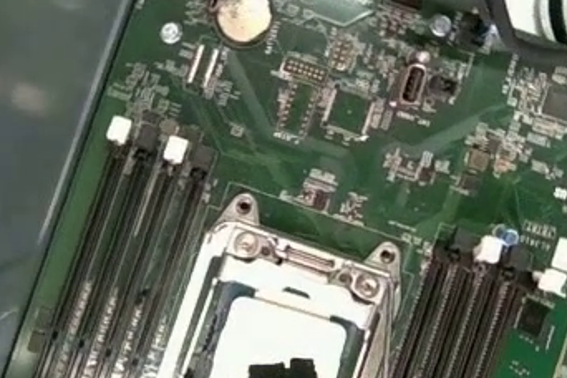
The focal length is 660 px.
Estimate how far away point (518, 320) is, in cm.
23.3
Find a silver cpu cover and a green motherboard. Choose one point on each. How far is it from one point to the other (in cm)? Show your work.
Silver cpu cover: at (271, 299), depth ≈ 23.5 cm
Green motherboard: at (362, 108), depth ≈ 24.5 cm
Offset across the image ≈ 7.7 cm
Depth offset = 24.5 - 23.5 = 1.0 cm
Distance = √(offset across the image² + depth offset²) = √(7.7² + 1.0²) = 7.8 cm
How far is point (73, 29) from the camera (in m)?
0.193
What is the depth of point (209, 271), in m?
0.238
